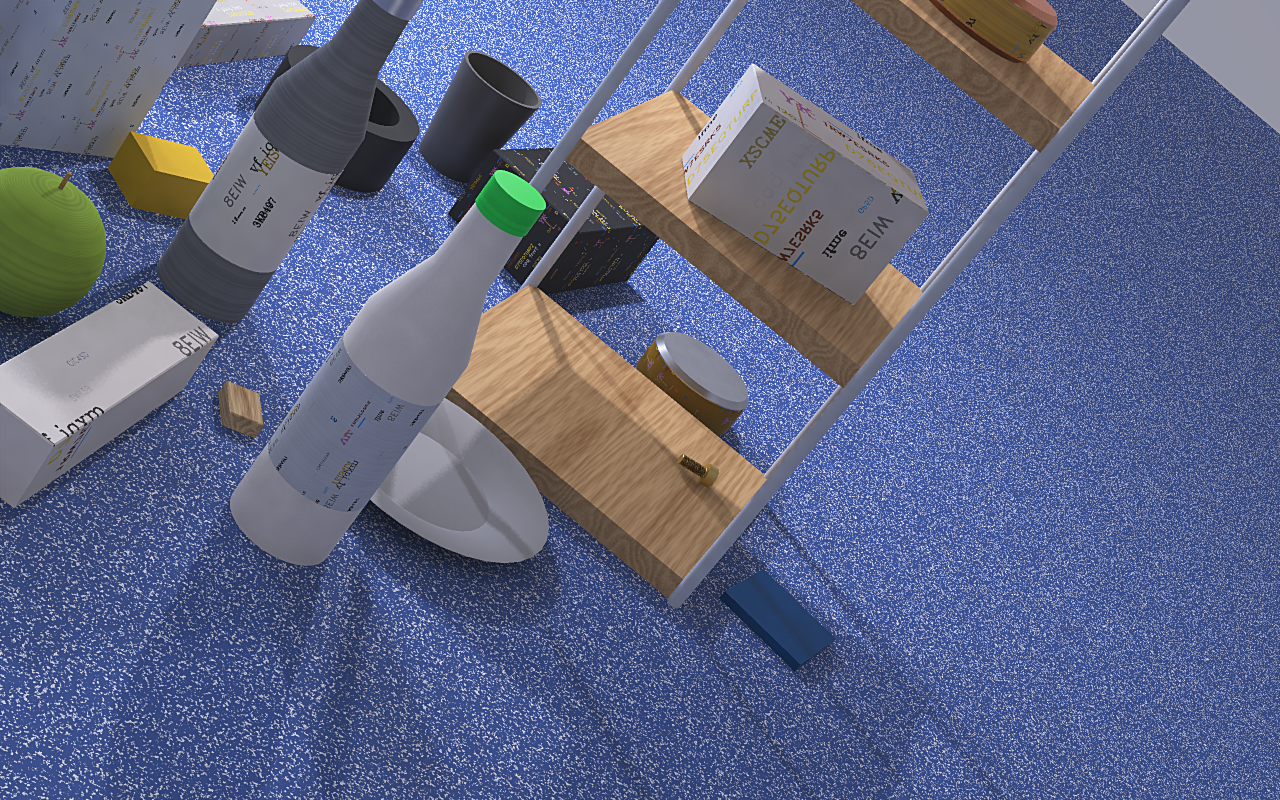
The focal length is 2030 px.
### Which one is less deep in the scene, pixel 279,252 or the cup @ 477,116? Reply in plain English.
In the depth comparison of pixel 279,252 and the cup @ 477,116, the closer one is pixel 279,252.

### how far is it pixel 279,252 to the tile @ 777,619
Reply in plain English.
From pixel 279,252 to the tile @ 777,619 it is 1.3 ft.

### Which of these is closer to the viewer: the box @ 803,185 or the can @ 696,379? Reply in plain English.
Between the box @ 803,185 and the can @ 696,379, the one more in the foreground is the box.

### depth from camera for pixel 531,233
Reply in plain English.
The estimated depth of pixel 531,233 from the camera is 4.9 ft.

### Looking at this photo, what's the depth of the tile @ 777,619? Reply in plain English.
From the lens, the tile @ 777,619 is about 4.4 ft away.

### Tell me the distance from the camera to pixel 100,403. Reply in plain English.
As far as I can tell, pixel 100,403 is 3.2 ft from the camera.

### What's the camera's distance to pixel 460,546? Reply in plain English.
The distance between the lens and pixel 460,546 is 3.7 ft.

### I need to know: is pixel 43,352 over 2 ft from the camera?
yes

